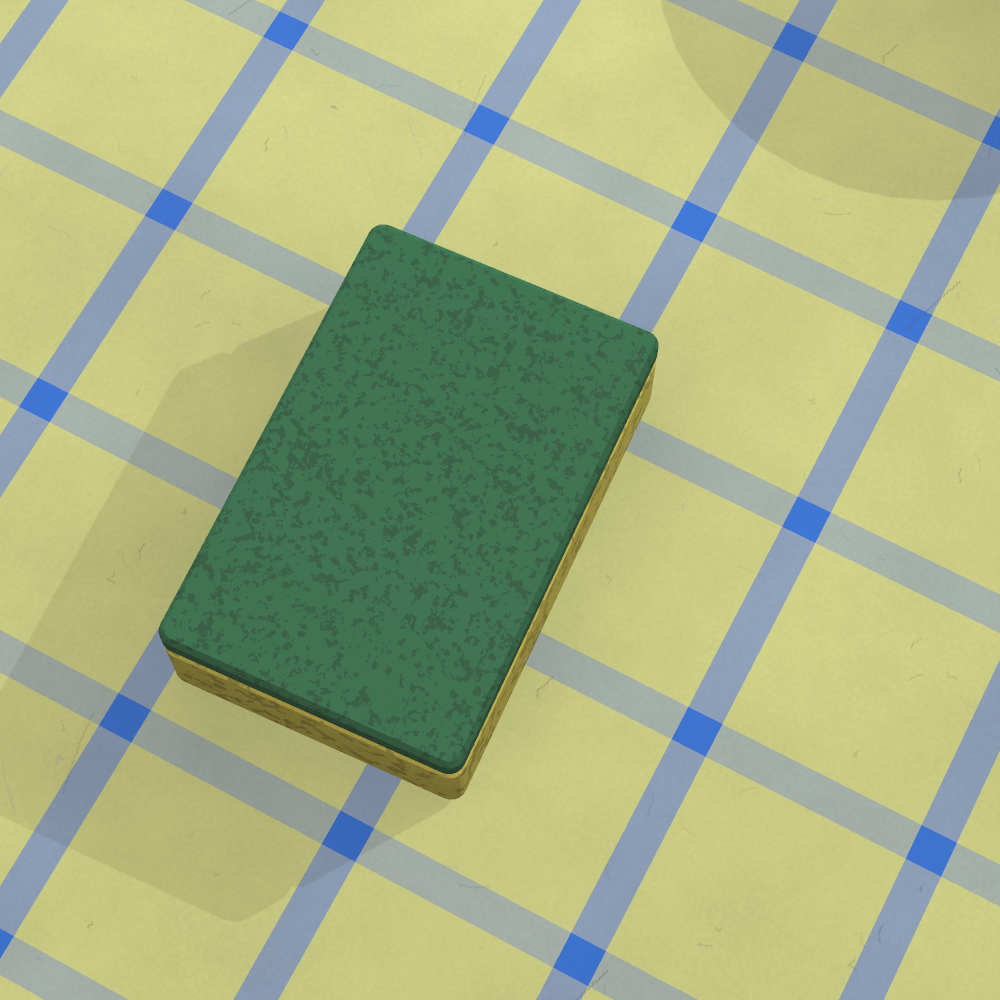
how far away is the spot at (518, 273) from the camera in this shot
Answer:
459 millimetres.
How far is the sponge at (412, 510) from where the picture was taken?
Answer:
413 millimetres.
i need the depth for the spot at (113, 106)
Answer:
473 millimetres.
Which one's further back, the spot at (367, 713) or the spot at (5, 122)?
Answer:
The spot at (5, 122).
